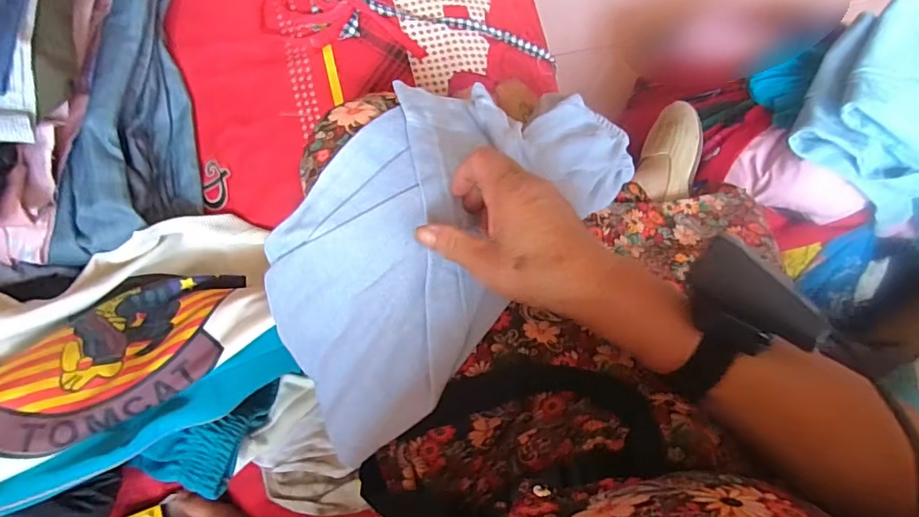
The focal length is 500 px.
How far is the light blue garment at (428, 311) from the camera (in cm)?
42.9
